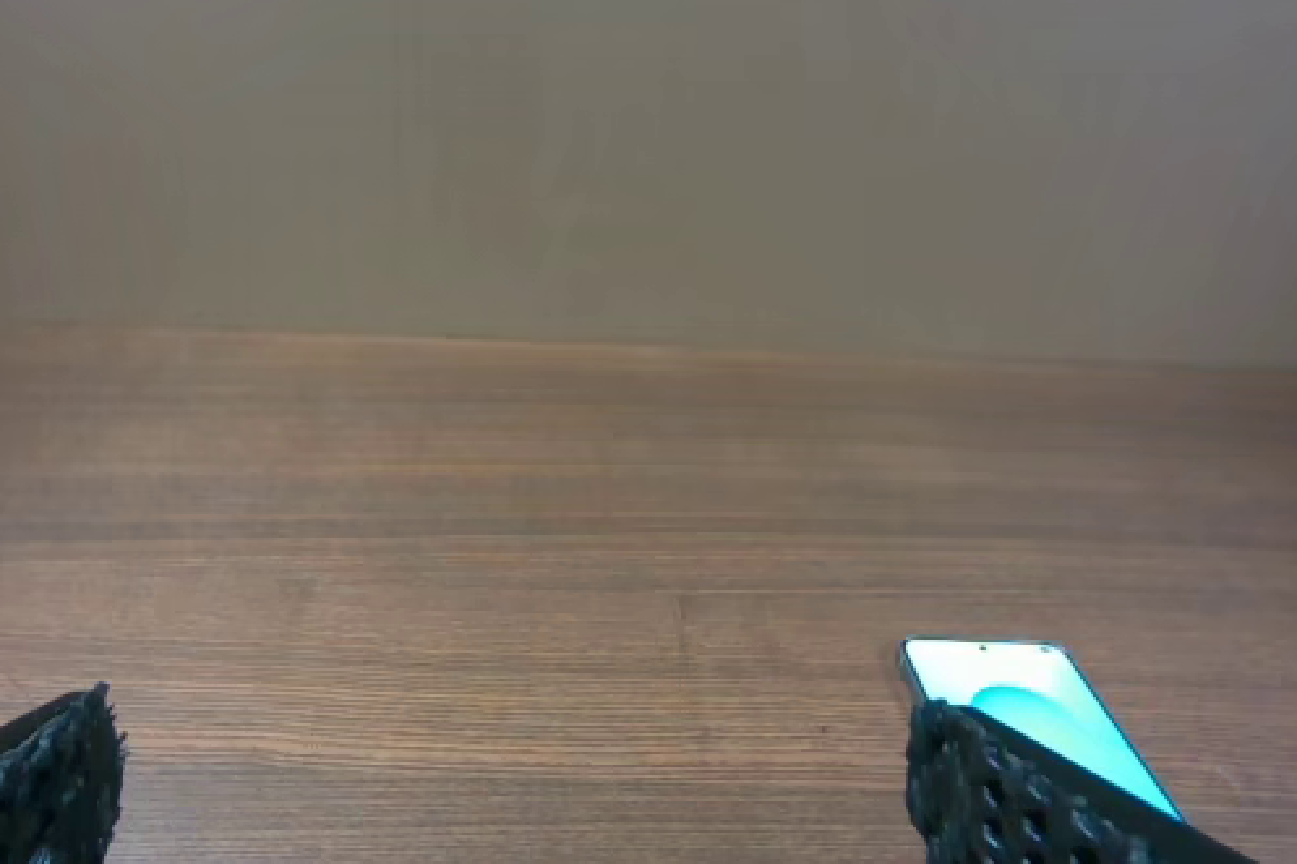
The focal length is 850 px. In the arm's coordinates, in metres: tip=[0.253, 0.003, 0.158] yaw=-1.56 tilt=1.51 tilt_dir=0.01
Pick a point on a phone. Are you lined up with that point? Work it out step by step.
Phone: at (1008, 677)
Where the gripper would land if it went straight down: below the image
Gap right in the image ≈ 0.199 m
Gap up in the image ≈ 0.183 m
Image right, in the arm's axes = (cos(yaw), sin(yaw)) = (cos(-1.56), sin(-1.56)) = (0.011, -1.000)
Image up, in the arm's axes = (-sin(yaw), cos(yaw)) = (1.000, 0.011)
Move = gap right * image right + gap up * image up = 0.199 * (0.011, -1.000) + 0.183 * (1.000, 0.011) = (0.185, -0.197) m
New position = tip + move = (0.253, 0.003) + (0.185, -0.197) = (0.438, -0.194) m
Length of the move = sqrt(0.185^2 + (-0.197)^2) = 0.270 m
Lined up (within 0.02 m)? 0.270 >= 0.02, so no
